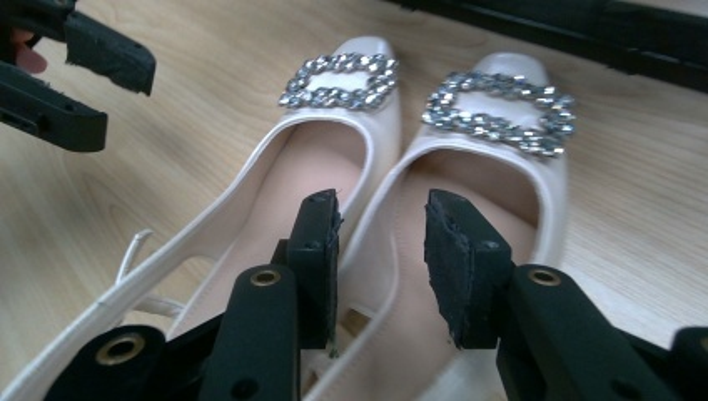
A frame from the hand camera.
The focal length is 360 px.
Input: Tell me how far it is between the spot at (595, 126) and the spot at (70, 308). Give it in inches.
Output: 13 inches
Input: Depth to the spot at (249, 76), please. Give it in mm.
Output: 261 millimetres
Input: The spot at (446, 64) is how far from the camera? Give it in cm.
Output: 21 centimetres
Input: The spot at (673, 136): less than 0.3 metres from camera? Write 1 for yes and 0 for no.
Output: 1
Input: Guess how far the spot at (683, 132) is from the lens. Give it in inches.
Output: 6 inches
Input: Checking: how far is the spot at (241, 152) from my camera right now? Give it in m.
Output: 0.24 metres
